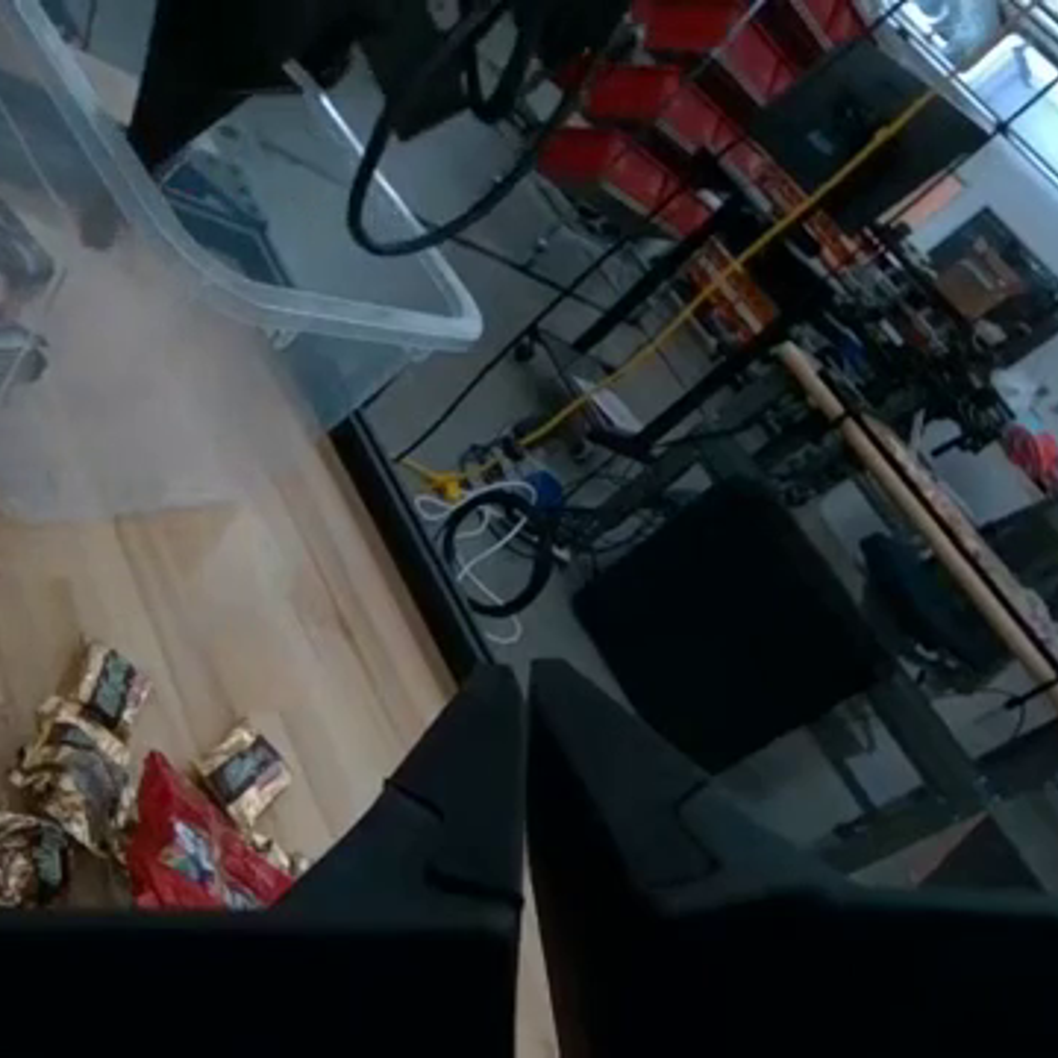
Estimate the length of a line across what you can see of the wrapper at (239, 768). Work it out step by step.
True size ≈ 2.9 cm
Opposite edges: (218, 747), (272, 801)
Size in pixels = √((272 - 218)² + (801 - 747)²) = 76 px
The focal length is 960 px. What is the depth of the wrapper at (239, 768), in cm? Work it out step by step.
Depth = focal length × true size / size in pixels = 960 × 2.9 / 76 = 36.6 cm
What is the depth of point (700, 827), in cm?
6.6
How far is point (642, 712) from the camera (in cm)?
252.5
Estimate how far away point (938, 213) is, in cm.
403.8
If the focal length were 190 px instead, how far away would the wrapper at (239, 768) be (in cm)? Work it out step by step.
Depth = focal length × true size / size in pixels = 190 × 2.9 / 76 = 7.2 cm
